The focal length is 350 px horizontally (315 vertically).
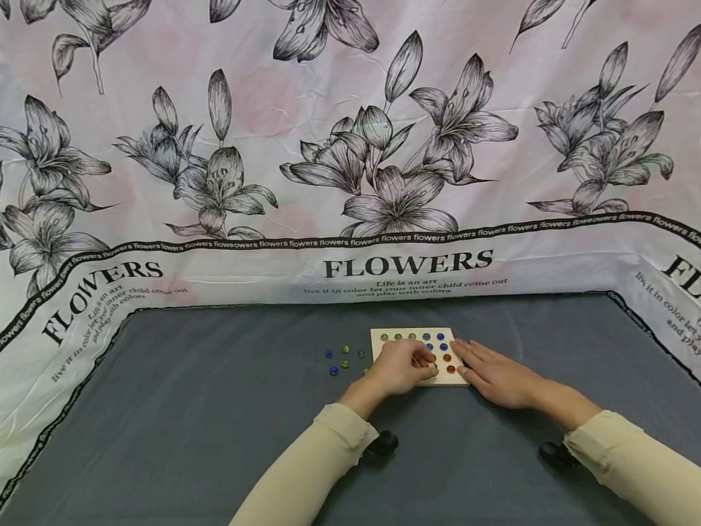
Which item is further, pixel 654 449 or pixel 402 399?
pixel 402 399

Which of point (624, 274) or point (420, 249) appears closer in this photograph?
point (420, 249)

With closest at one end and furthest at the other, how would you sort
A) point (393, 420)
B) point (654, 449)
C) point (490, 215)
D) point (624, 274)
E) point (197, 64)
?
1. point (654, 449)
2. point (197, 64)
3. point (393, 420)
4. point (490, 215)
5. point (624, 274)

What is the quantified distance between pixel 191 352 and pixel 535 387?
57.4cm

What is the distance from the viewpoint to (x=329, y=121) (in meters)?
0.509

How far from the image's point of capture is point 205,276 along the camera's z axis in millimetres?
676

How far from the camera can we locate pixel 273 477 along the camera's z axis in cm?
38.2

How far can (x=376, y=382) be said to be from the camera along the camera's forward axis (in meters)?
0.483

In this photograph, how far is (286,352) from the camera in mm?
658

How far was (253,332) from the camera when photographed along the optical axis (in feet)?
2.308

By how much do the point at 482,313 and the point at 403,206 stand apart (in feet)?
1.018

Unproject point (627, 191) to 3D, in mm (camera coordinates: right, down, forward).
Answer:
(458, -132, 638)

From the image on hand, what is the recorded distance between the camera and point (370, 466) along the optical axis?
0.493m

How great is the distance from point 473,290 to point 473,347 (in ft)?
0.425

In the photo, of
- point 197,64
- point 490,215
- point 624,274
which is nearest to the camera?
point 197,64

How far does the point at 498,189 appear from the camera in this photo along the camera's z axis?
588mm

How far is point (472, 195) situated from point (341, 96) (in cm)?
26.5

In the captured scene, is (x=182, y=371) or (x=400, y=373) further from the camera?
(x=182, y=371)

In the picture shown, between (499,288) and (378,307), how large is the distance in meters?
0.237

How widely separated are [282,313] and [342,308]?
0.418 feet

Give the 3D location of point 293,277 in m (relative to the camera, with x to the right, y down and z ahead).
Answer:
(-0.109, 0.030, 0.662)

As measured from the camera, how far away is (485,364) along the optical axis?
1.897 feet

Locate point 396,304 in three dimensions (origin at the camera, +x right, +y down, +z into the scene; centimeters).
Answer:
(9.4, 9.8, 75.8)
